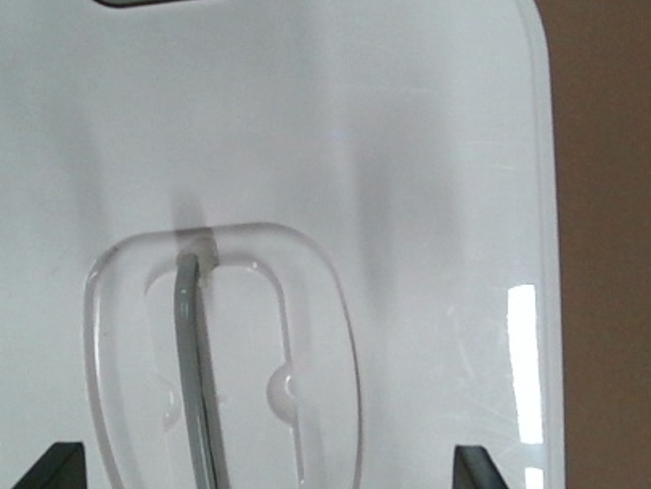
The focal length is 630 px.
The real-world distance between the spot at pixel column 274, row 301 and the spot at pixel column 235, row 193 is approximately 39 millimeters.
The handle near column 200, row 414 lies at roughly 214 millimeters from the camera.
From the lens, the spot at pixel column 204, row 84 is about 200 millimeters away.
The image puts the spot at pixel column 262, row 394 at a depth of 223 millimeters.
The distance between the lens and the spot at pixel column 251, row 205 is 208 millimeters.
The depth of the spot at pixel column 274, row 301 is 215 millimeters.
